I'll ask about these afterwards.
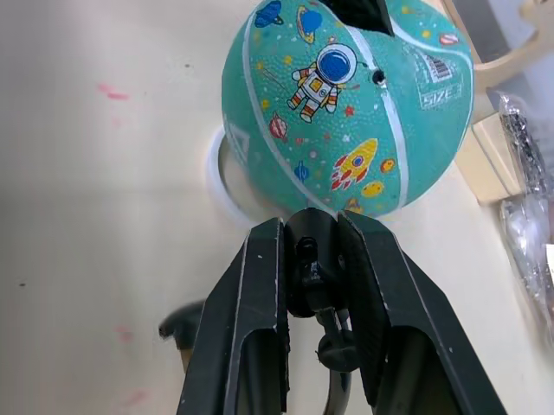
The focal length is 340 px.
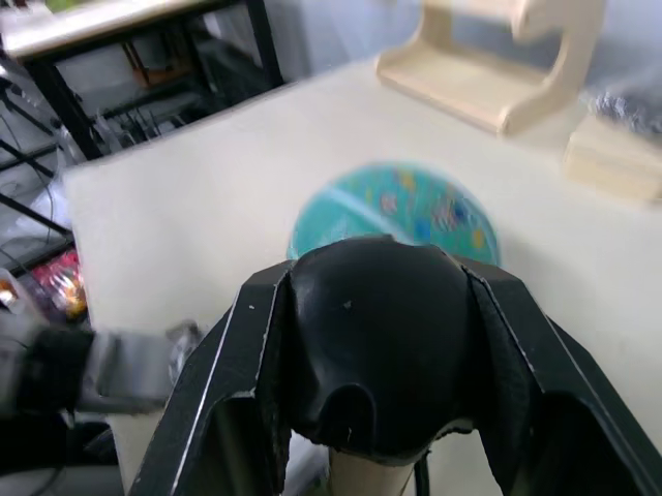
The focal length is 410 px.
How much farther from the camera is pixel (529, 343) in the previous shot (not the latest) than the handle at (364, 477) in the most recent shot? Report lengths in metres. 0.365 m
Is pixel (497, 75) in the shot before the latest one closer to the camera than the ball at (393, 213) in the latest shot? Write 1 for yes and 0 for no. 0
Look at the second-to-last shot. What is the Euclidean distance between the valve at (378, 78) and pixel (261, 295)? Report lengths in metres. Approx. 0.144 m
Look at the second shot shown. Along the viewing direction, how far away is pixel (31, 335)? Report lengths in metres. Approx. 0.288 m
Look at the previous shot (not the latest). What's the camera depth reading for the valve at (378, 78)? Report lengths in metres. Approx. 0.171 m
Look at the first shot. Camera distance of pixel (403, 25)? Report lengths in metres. Approx. 0.187 m
